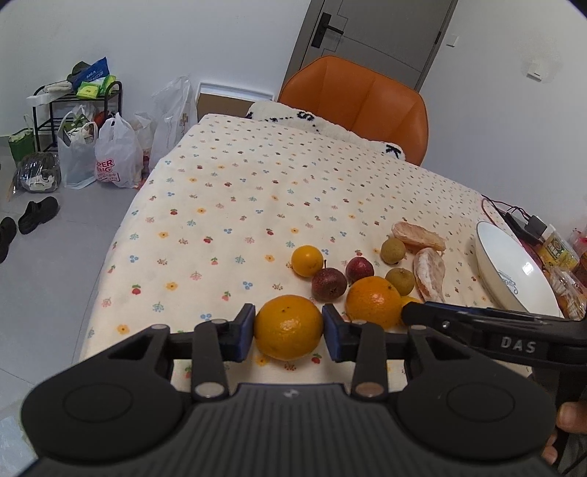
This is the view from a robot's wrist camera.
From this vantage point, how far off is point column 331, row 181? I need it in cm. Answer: Maybe 35.4 cm.
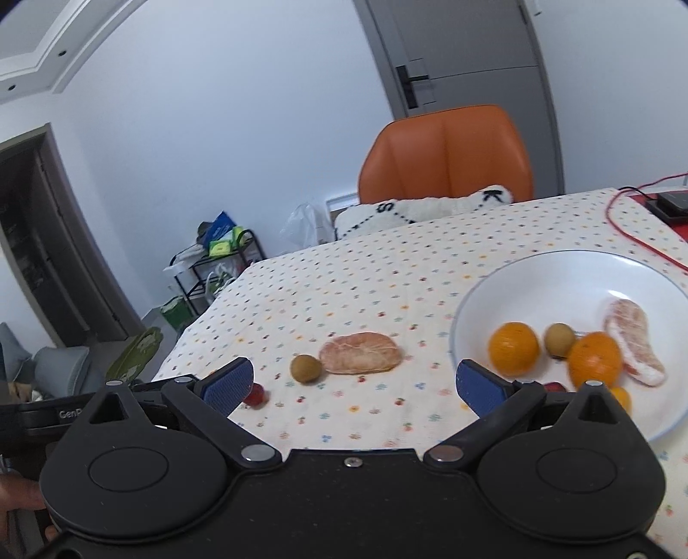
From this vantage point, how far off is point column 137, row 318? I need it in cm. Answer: Maybe 229.6 cm.
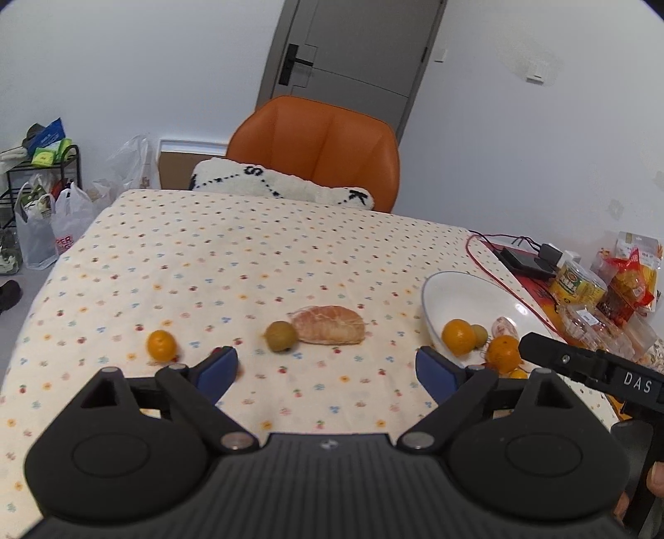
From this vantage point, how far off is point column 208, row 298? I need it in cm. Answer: Maybe 28.3 cm.
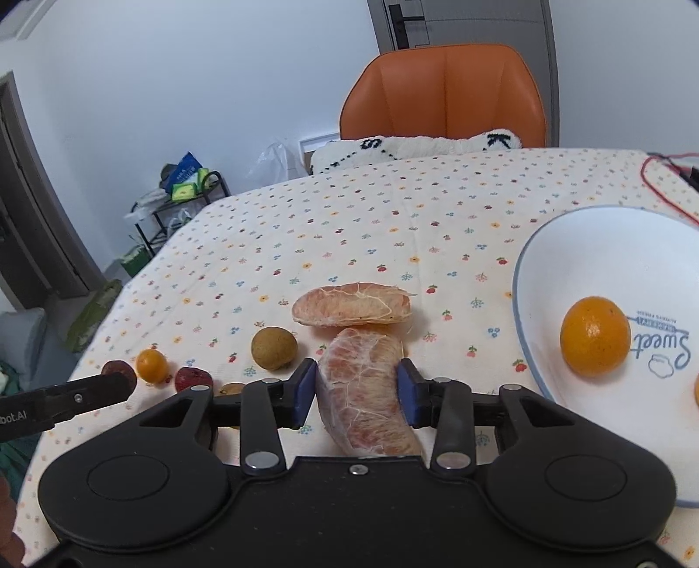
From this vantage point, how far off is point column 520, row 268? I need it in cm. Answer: Maybe 15.3 cm.
